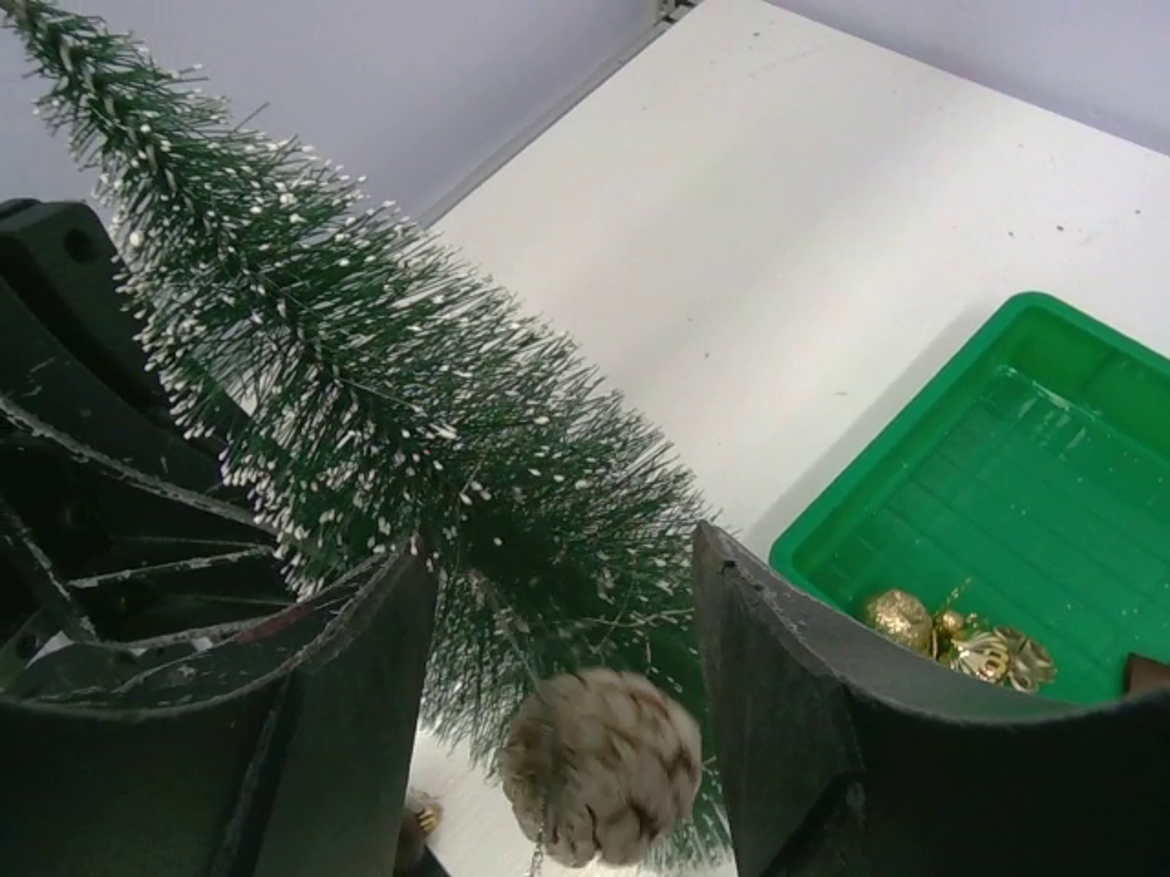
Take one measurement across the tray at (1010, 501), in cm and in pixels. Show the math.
Physical size ≈ 18.4 cm
Edges: (967, 610), (1109, 328)
Apparent size = √((1109 − 967)² + (610 − 328)²) = 316 px
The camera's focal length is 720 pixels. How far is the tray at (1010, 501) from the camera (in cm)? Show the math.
Distance = focal length × physical size ÷ apparent size = 720 × 18.4 ÷ 316 = 41.9 cm
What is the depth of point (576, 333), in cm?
55.3
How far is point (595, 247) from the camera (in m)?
0.59
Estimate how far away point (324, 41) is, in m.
0.54
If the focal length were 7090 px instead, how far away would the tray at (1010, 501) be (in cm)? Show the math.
Distance = focal length × physical size ÷ apparent size = 7090 × 18.4 ÷ 316 = 412.8 cm
